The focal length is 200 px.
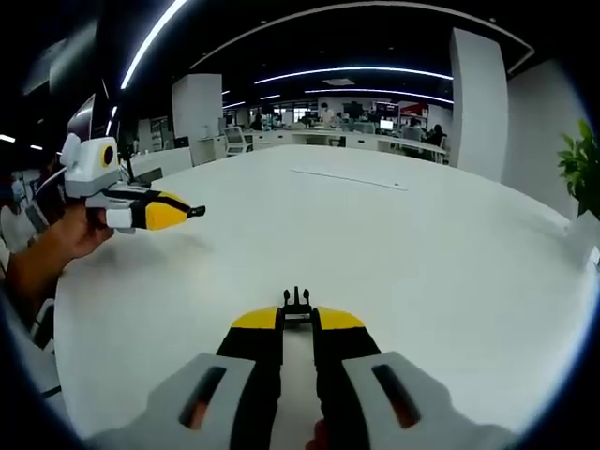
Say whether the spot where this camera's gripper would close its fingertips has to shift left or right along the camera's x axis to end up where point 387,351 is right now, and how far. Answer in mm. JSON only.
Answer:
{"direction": "right", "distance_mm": 47}

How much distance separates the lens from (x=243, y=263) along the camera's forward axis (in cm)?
18.8

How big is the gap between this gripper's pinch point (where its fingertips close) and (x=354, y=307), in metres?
0.04

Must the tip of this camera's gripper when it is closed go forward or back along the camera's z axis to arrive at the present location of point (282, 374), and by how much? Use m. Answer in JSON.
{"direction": "back", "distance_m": 0.035}

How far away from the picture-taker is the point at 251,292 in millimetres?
155

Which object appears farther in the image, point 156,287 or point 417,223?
point 417,223

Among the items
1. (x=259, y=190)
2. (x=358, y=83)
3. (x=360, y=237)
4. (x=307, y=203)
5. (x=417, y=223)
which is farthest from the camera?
(x=358, y=83)

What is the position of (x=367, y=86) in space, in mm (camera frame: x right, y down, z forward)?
(1834, -3712, 4179)

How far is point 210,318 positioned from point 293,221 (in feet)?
0.55

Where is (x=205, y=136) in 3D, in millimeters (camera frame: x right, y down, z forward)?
(-2164, -2046, 3929)

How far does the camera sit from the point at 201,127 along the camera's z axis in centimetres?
380.7

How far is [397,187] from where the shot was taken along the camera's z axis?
395 mm

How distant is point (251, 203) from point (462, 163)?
2.56 m

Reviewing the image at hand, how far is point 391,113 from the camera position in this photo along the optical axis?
4317 mm

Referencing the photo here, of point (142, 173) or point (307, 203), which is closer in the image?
point (307, 203)

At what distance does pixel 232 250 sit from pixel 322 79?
19.020 feet

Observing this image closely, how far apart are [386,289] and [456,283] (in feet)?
0.27

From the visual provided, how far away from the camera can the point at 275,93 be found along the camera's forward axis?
4.90 meters

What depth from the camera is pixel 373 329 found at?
119 mm

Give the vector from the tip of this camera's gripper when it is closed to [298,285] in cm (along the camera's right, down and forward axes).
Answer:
(-1.2, -0.4, 3.5)

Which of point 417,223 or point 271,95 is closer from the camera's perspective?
point 417,223

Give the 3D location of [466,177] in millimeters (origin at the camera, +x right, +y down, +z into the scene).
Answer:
(713, -199, 603)

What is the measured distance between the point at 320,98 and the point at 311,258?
5.95 m

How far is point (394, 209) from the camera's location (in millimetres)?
298

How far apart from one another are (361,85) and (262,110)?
2.91m

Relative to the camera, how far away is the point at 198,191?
1.299 feet

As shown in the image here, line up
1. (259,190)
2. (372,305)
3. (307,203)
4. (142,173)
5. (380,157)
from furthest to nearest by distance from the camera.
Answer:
(142,173)
(380,157)
(259,190)
(307,203)
(372,305)
